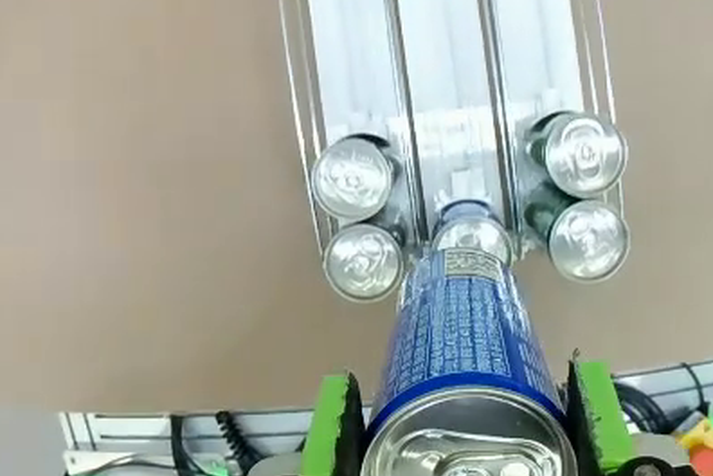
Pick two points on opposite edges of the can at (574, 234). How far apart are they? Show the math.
Actual span ≈ 4.8 cm
Edge pixels: (562, 274), (586, 200)
Span in the image = √((586 - 562)² + (274 - 200)²) = 78 px
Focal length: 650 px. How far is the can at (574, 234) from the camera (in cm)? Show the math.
Distance from the camera = focal length × actual span / span in the image = 650 × 4.8 / 78 = 40.0 cm
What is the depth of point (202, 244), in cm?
55.6
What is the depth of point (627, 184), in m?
0.532
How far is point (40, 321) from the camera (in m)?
0.578
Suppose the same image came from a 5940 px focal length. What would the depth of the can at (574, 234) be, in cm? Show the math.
Distance from the camera = focal length × actual span / span in the image = 5940 × 4.8 / 78 = 365.5 cm
